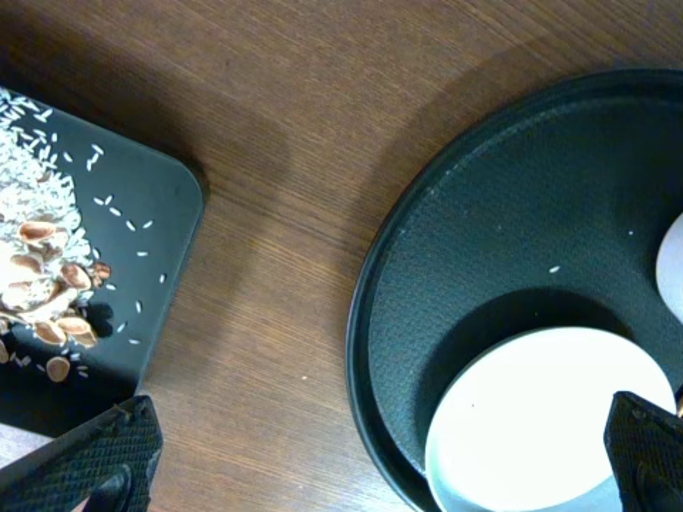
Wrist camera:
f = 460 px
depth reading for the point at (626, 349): 301 millimetres.
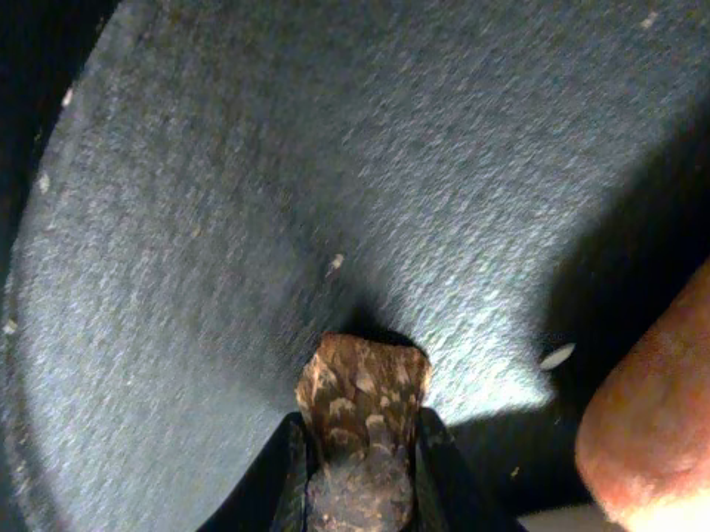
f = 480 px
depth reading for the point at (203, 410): 102 millimetres.
